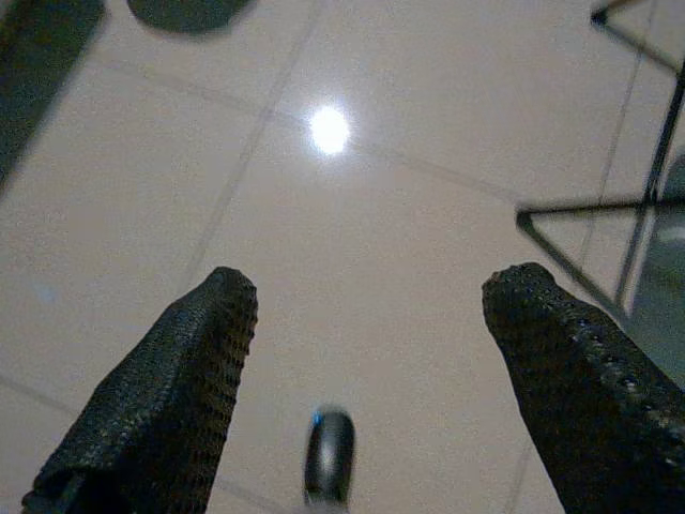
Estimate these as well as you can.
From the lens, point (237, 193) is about 0.77 m away.
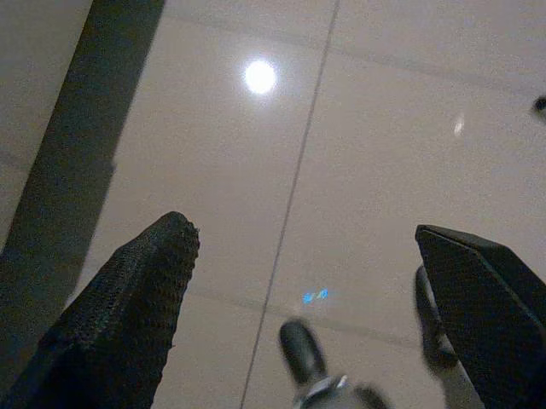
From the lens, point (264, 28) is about 0.80 m away.
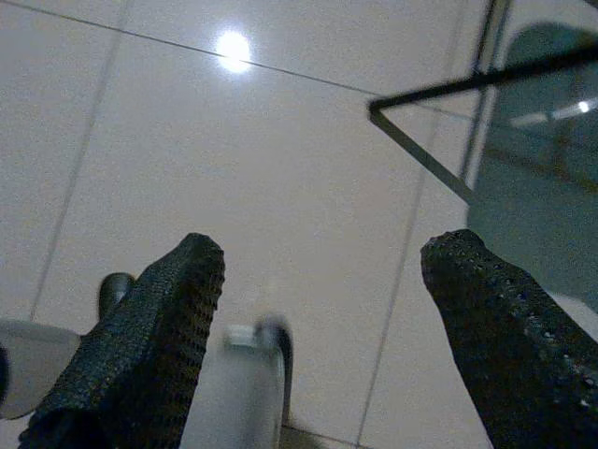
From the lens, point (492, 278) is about 0.08 m away.
